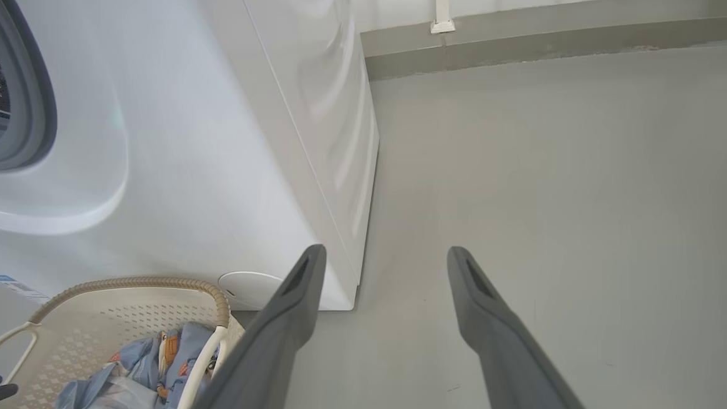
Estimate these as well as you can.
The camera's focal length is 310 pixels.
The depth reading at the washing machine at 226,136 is 22 centimetres.
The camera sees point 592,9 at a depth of 81 centimetres.
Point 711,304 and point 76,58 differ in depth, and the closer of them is point 76,58.
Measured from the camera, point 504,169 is 55 centimetres away.
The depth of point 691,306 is 33 centimetres.
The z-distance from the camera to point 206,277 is 37 centimetres.
